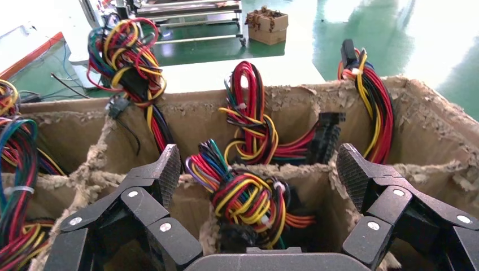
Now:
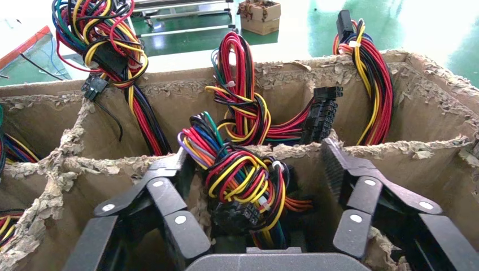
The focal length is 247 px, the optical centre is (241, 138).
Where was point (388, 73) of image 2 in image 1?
[389, 99]
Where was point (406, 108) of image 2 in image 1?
[405, 131]
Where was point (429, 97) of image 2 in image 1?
[426, 123]
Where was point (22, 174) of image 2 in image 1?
[52, 186]
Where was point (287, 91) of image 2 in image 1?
[293, 112]
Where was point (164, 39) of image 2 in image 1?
[173, 47]
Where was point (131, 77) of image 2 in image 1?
[151, 98]
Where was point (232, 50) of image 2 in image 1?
[244, 76]
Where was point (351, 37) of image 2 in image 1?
[354, 64]
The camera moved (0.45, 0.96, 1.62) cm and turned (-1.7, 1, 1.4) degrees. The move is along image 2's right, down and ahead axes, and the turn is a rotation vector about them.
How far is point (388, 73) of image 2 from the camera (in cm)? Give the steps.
Same point in image 1: (389, 99)
Lens distortion: small
Without the rotation = (389, 99) rotated by (1.7, -1, -1.4) degrees = (383, 88)
Shift in y = 88 - 73 = 15 px
Pixels from centre = 88 - 138 = -50 px
Depth = (focal length × move down - pixels from centre × move ahead) / shift = (247 × 0.96 - (-50) × 1.62) / 15 = (237.12 - (-81)) / 15 = 318.12 / 15 = 21.2 cm
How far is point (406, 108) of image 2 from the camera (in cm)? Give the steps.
Same point in image 1: (405, 131)
Lens distortion: small
Without the rotation = (405, 131) rotated by (1.7, -1, -1.4) degrees = (399, 120)
Shift in y = 120 - 108 = 12 px
Pixels from centre = 120 - 138 = -18 px
Depth = (focal length × move down - pixels from centre × move ahead) / shift = (247 × 0.96 - (-18) × 1.62) / 12 = (237.12 - (-29.16)) / 12 = 266.28 / 12 = 22.2 cm
